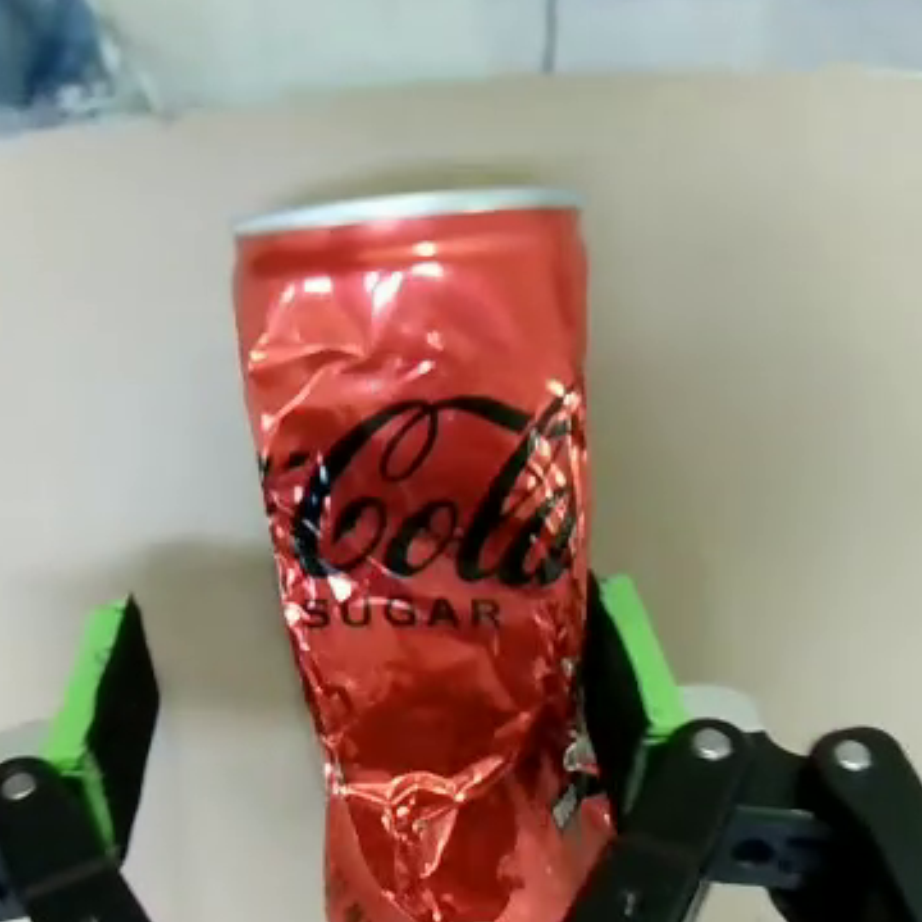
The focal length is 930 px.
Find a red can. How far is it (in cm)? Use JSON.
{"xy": [413, 323], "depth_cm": 11.4}
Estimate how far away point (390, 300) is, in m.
0.114
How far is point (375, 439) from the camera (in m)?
0.117
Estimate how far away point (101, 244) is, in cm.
15.8
